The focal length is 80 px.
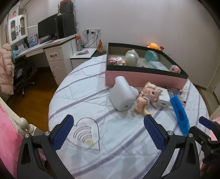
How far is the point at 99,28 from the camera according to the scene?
1.055m

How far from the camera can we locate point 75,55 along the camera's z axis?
1.084 metres

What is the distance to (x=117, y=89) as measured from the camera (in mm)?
157

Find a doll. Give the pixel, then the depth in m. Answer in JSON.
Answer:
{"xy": [145, 94], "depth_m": 0.162}

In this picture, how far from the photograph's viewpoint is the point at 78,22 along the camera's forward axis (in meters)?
0.978

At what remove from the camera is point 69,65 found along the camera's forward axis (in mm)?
1075

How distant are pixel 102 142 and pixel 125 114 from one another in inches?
2.84

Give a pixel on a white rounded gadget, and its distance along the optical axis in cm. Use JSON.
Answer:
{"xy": [122, 93], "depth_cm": 15.0}

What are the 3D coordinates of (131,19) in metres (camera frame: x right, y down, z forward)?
(0.349, -1.051, 0.894)

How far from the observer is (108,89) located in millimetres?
214

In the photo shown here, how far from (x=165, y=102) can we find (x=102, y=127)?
155 millimetres

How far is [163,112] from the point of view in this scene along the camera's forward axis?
0.164 metres

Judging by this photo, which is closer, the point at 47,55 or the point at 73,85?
the point at 73,85

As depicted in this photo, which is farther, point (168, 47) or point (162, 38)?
point (168, 47)

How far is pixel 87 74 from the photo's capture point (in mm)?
257

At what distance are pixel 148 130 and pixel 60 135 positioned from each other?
0.341 feet

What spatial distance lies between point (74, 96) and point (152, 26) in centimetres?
146.0

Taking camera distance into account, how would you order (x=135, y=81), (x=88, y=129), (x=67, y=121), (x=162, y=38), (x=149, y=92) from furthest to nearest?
(x=162, y=38)
(x=135, y=81)
(x=149, y=92)
(x=88, y=129)
(x=67, y=121)

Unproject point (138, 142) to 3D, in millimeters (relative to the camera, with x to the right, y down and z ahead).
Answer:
(53, 90, 119)
